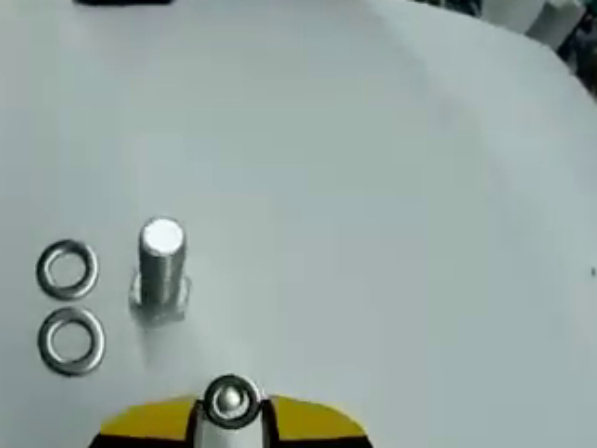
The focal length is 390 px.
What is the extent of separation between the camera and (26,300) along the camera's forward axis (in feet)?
0.567

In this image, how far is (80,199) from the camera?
0.706 ft

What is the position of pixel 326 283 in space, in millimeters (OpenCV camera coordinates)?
(18, 37, 244)

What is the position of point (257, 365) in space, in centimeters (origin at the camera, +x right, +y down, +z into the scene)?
(-2.0, 7.6, 20.3)

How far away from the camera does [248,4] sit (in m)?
0.403

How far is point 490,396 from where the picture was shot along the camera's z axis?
243 millimetres

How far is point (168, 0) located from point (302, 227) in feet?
0.965

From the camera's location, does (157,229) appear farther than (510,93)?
No

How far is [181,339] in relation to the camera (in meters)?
0.195

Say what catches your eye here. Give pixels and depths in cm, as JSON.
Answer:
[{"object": "small steel washer", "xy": [231, 400], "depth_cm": 12.8}]

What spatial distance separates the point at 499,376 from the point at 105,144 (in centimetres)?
33.2

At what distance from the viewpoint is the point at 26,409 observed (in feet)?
0.476

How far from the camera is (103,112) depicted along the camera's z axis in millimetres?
256

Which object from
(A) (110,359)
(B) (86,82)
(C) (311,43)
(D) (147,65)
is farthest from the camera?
(C) (311,43)

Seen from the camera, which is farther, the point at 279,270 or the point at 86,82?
the point at 86,82

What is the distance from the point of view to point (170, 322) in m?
0.198

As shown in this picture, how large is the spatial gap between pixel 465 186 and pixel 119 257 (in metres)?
0.301

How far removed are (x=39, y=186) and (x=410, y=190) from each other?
0.904 feet
